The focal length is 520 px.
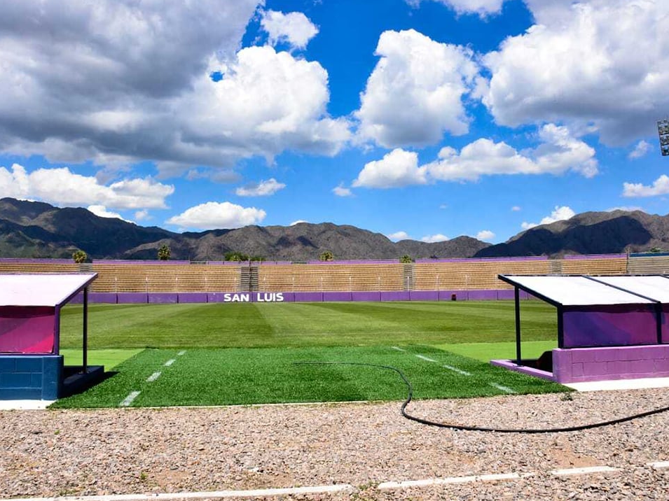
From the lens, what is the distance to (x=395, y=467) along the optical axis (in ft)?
19.8

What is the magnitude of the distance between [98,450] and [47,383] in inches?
138

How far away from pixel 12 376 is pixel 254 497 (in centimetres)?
649

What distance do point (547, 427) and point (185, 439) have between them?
509 centimetres

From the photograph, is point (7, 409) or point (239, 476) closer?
point (239, 476)

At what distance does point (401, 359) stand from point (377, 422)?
6301 mm

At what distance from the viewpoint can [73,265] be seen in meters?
71.3

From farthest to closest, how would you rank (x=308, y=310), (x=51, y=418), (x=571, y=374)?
1. (x=308, y=310)
2. (x=571, y=374)
3. (x=51, y=418)

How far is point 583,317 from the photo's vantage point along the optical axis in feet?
34.6

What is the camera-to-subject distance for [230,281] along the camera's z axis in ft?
228

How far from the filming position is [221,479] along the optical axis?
5683 mm

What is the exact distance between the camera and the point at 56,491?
5.42 m

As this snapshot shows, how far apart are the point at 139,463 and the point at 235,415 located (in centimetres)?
231

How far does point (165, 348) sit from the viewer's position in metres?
16.8

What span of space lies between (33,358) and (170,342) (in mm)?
9162

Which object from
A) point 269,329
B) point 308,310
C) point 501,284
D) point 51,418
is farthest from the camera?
point 501,284

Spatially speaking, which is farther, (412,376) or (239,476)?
(412,376)

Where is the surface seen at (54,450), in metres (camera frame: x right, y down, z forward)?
(-3.55, 2.55, 6.70)

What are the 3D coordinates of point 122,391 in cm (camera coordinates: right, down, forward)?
(-412, 276, 1027)

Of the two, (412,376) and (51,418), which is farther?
(412,376)

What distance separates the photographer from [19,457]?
21.2 feet

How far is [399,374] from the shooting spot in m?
11.9

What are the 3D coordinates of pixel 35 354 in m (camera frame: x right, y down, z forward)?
(-5.43, 1.89, 9.57)
